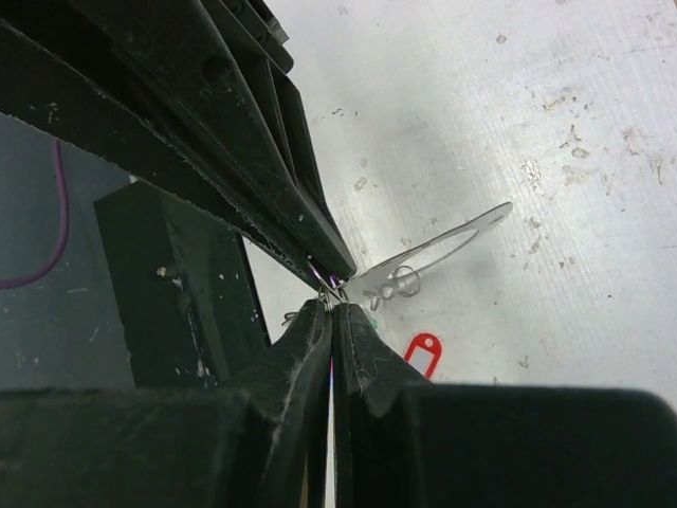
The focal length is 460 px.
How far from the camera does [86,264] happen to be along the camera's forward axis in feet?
1.410

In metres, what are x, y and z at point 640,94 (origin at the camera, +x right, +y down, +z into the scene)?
(0.199, -0.105, 0.298)

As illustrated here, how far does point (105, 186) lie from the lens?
428mm

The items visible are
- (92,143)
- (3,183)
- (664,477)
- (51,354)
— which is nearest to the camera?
(664,477)

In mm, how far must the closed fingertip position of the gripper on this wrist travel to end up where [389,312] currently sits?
197

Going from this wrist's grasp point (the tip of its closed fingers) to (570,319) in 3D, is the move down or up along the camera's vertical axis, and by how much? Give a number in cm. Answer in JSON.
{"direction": "down", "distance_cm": 2.5}

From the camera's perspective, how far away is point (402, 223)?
342mm

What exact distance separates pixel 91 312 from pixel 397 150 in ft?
1.029

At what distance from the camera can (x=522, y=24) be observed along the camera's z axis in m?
0.324

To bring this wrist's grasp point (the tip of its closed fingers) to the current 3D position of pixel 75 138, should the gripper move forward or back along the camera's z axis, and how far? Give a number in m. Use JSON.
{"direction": "back", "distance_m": 0.035}

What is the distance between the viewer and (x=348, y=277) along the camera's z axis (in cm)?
16.1

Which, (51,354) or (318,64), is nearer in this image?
(318,64)

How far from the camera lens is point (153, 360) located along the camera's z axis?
0.400 meters

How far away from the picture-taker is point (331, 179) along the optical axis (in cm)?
36.1

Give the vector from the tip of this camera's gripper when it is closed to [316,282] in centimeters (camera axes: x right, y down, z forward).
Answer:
(-0.5, -0.8, 0.8)

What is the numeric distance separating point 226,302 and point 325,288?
24.2cm

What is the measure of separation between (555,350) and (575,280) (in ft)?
0.159

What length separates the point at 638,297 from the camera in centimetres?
29.2

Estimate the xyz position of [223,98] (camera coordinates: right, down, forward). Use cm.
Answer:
(-3.0, -4.0, 12.0)

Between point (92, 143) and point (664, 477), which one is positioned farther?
point (92, 143)

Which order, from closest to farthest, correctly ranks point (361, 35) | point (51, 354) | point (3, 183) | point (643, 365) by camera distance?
point (643, 365) < point (361, 35) < point (51, 354) < point (3, 183)

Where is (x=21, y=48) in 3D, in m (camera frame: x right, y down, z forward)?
(-0.067, -0.043, 0.096)

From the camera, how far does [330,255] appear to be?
0.152 metres

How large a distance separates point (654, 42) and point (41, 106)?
0.353m

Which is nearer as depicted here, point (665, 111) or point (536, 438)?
point (536, 438)

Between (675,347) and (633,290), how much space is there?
4.2 cm

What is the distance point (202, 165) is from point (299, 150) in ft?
0.165
